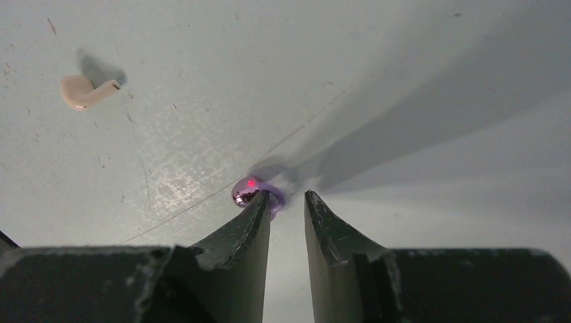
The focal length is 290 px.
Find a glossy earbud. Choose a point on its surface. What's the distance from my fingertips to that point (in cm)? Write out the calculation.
Where the fingertips would meet: pixel (286, 196), depth ≈ 14.9 cm
Glossy earbud: pixel (80, 95), depth ≈ 15.0 cm
Ahead = object depth - fingertip depth = 15.0 - 14.9 = 0.1 cm
Right of the fingertips ≈ -10.8 cm
Down from the fingertips ≈ -5.2 cm
Straight-line distance = √(ahead² + right² + down²) = √(0.1² + (-10.8)² + (-5.2)²) = 12.0 cm
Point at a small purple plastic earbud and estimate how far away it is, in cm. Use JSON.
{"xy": [248, 186], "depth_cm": 16.0}
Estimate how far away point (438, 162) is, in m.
0.126
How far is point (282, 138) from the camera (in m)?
0.142
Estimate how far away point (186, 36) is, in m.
0.128
